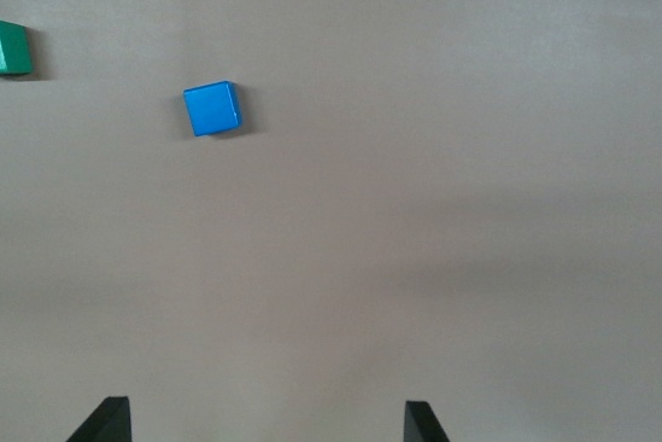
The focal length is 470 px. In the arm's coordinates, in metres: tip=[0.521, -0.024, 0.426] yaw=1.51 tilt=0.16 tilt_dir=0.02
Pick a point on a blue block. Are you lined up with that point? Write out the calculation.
Blue block: pixel (212, 103)
Spot straight below the gripper: (286, 193)
Offset right in the picture: about -0.076 m
Offset up in the picture: about 0.108 m
Picture right, in the arm's axes = (cos(yaw), sin(yaw)) = (cos(1.51), sin(1.51)) = (0.061, 0.998)
Picture up, in the arm's axes = (-sin(yaw), cos(yaw)) = (-0.998, 0.061)
Move = offset right * picture right + offset up * picture up = -0.076 * (0.061, 0.998) + 0.108 * (-0.998, 0.061) = (-0.112, -0.069) m
New position = tip + move = (0.521, -0.024) + (-0.112, -0.069) = (0.409, -0.093) m
Distance to move = sqrt((-0.112)^2 + (-0.069)^2) = 0.132 m
Lined up (within 0.02 m)? 0.132 >= 0.02, so no
